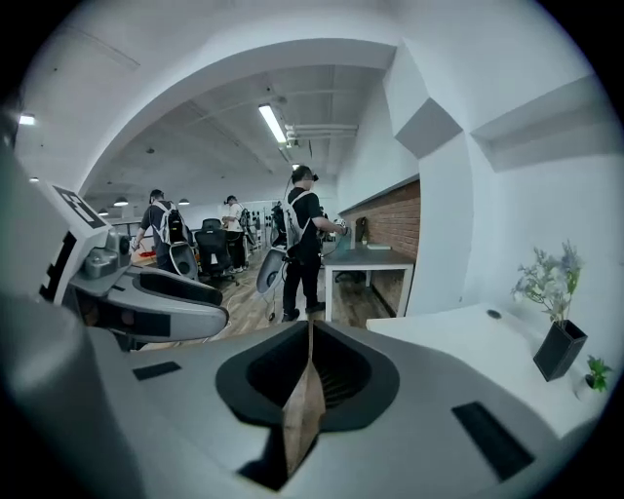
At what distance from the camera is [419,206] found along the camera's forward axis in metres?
1.056

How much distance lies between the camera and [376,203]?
2044 millimetres

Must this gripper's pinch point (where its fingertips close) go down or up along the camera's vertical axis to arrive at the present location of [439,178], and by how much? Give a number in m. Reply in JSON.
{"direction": "up", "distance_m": 0.421}

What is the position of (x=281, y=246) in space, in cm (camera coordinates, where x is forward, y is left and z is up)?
(138.6, 27.0, 1.8)

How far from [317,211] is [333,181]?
469.4 centimetres

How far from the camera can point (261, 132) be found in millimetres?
3052

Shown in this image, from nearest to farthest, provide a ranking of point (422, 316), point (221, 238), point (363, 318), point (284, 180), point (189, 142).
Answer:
1. point (422, 316)
2. point (363, 318)
3. point (221, 238)
4. point (189, 142)
5. point (284, 180)

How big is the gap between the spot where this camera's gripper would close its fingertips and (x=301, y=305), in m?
1.904

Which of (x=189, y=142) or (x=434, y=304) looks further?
(x=189, y=142)

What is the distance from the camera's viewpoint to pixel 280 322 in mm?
1542

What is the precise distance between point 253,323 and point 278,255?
2.782 ft

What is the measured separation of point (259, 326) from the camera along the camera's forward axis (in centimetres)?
145.0

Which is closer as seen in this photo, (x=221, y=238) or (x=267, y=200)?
(x=221, y=238)

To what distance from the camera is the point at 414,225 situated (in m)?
1.147

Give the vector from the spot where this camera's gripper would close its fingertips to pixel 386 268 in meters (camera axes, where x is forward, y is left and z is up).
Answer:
(1.043, -0.656, -0.120)

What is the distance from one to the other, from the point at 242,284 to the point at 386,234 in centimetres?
252.6

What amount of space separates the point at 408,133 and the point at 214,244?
256.8 centimetres

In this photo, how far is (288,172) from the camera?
5192mm

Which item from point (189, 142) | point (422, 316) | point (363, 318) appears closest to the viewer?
point (422, 316)

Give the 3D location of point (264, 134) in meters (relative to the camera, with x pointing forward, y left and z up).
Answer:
(3.187, 1.164, 2.946)

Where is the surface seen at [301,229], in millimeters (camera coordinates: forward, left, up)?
(1273, 68, 162)

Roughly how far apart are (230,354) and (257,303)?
6.921ft

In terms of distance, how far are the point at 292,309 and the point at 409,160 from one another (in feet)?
5.929

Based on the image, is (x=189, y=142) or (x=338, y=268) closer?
(x=338, y=268)

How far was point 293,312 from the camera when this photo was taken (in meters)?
1.575

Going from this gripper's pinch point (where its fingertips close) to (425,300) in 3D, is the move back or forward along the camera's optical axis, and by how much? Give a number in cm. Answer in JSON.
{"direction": "forward", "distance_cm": 61.6}

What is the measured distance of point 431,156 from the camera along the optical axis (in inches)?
24.02
